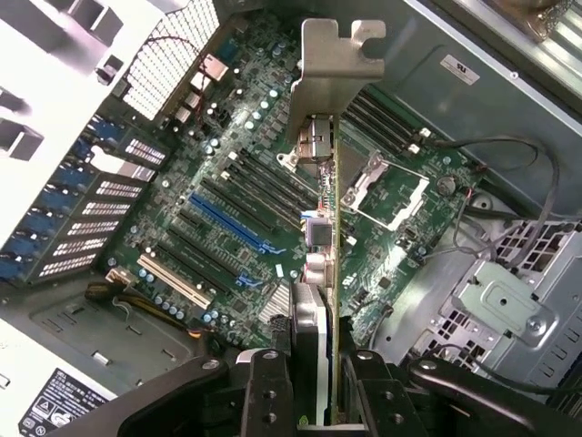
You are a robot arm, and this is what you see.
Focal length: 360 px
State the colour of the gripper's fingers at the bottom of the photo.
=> Black
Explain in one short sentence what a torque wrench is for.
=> It tightens a bolt or nut to a set torque.
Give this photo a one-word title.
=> Computer
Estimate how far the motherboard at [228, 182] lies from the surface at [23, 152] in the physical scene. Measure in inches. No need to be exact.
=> 8 inches
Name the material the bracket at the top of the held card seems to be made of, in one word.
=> Metal
